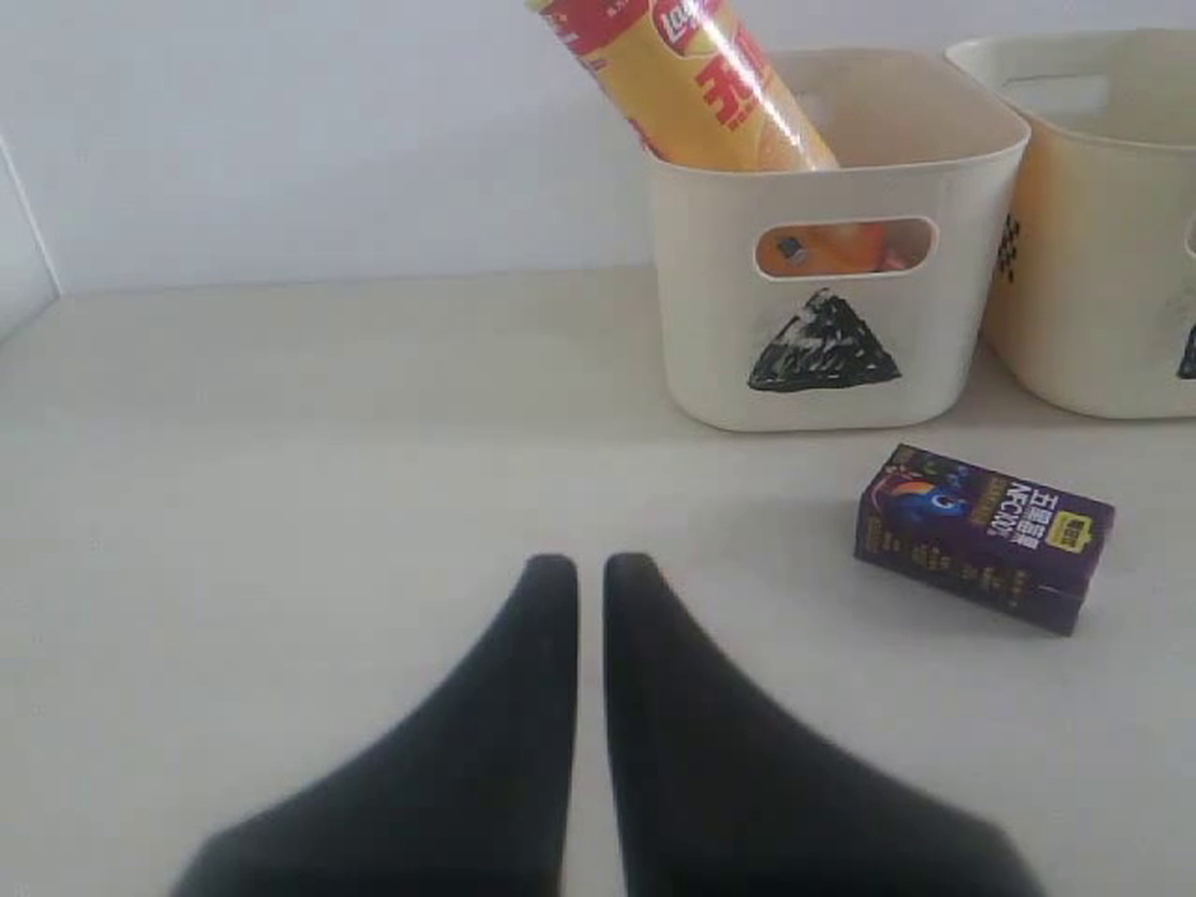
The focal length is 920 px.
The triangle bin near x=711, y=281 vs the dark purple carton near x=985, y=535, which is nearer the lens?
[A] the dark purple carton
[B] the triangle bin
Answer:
[A]
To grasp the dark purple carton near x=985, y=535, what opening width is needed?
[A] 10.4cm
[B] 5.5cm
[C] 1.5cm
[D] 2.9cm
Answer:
[B]
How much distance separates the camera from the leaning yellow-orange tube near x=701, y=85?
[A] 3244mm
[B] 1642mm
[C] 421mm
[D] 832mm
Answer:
[C]
